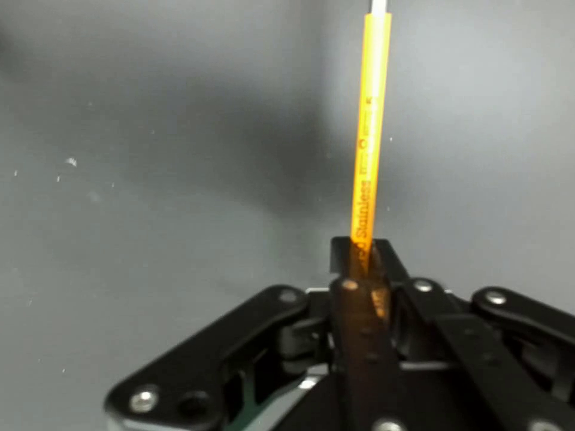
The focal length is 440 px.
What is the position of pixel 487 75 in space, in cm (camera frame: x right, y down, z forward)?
(8.6, -6.1, 19.1)

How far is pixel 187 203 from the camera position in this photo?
216mm

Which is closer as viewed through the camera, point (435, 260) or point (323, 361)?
point (323, 361)

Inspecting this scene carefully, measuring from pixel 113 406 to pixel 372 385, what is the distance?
0.047m

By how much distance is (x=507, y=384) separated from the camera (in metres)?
0.080

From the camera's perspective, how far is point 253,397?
4.27 inches

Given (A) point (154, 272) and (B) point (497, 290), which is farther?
(A) point (154, 272)

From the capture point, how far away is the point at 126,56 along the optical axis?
0.185m

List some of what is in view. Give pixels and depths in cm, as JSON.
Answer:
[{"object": "grey tabletop", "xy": [108, 257], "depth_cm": 22.8}, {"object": "Allen wrench", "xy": [370, 128], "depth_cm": 14.9}]

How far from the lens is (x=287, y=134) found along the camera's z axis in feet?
0.660

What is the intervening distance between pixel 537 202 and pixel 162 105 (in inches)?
7.30

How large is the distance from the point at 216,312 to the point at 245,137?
0.102m

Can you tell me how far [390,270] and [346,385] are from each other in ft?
0.220

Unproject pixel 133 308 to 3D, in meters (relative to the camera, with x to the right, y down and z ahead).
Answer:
(-0.085, 0.052, 0.243)

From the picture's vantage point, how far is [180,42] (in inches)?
7.22

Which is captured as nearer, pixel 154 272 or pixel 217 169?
pixel 217 169

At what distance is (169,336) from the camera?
0.252m

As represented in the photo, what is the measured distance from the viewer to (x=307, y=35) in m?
0.183
